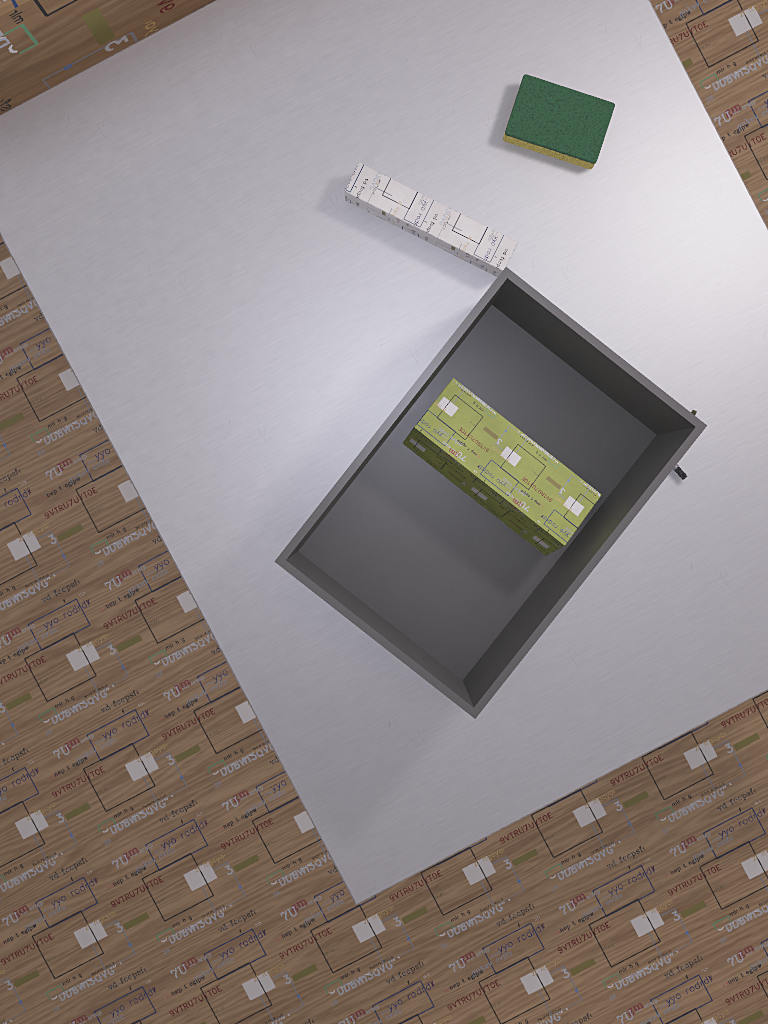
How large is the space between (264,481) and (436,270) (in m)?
0.316

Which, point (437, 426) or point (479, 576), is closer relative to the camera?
point (437, 426)

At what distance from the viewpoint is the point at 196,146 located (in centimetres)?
132.4

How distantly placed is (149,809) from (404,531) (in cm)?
95.7

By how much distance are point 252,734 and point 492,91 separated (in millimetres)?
1173

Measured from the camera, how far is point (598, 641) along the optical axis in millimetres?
1335

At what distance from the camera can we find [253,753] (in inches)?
79.36

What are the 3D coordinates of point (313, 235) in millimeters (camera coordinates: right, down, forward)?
(-82, -320, 1326)

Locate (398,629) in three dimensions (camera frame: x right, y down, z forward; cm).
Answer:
(1.7, 13.7, 133.2)

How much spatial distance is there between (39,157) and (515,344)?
59.2 cm

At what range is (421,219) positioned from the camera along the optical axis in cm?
128.2

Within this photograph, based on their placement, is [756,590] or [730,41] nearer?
[756,590]

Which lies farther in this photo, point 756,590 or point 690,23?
point 690,23

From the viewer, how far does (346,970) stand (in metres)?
2.023

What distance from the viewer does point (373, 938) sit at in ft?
6.634

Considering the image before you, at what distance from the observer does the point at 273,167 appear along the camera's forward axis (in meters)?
1.324

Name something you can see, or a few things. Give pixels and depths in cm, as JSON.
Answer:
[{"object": "box", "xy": [502, 468], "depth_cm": 124.8}]

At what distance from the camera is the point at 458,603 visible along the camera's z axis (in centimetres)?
133.1
